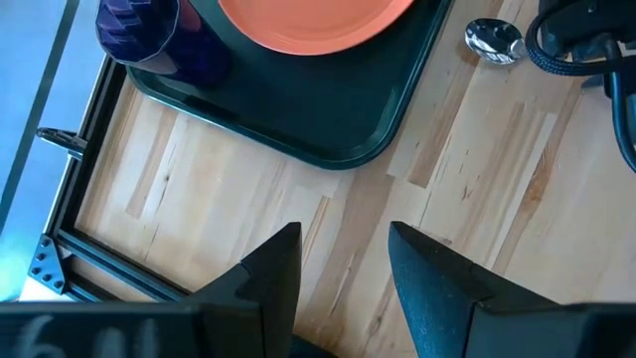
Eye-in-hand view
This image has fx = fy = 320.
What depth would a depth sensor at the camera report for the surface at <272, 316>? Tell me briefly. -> Looks like 0.06 metres.
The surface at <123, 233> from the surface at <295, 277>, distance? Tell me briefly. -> roughly 0.41 metres
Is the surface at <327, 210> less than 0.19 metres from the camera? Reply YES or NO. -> NO
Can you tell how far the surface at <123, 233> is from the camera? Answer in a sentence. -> It's roughly 0.42 metres from the lens.
